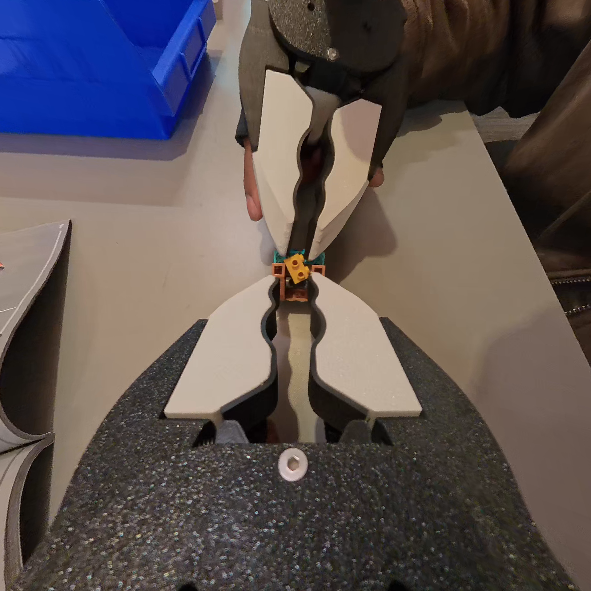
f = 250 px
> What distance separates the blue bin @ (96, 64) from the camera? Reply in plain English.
About 19.3 cm from the camera.
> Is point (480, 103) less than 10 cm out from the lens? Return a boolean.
false
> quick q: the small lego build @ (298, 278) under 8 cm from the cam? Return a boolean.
false
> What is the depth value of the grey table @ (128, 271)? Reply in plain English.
Maybe 19.2 cm.
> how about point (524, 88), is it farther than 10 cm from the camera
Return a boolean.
true
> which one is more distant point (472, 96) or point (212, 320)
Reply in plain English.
That's point (472, 96).
